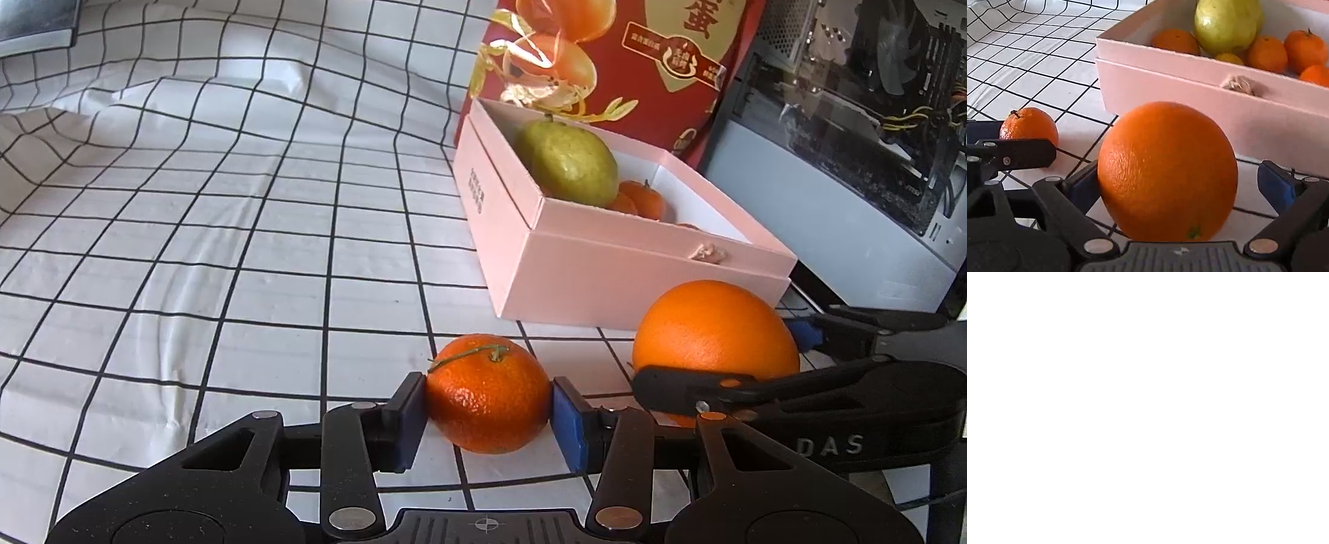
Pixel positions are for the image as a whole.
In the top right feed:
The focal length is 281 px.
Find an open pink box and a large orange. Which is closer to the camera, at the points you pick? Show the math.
Open pink box: at (1163, 69), depth ≈ 17.8 cm
Large orange: at (1167, 167), depth ≈ 10.0 cm
Comparison: 10.0 < 17.8
Closer: large orange
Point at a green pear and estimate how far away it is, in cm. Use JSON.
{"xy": [1226, 20], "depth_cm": 23.2}
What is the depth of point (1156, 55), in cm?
17.5
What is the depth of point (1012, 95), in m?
0.251
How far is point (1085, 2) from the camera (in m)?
0.437
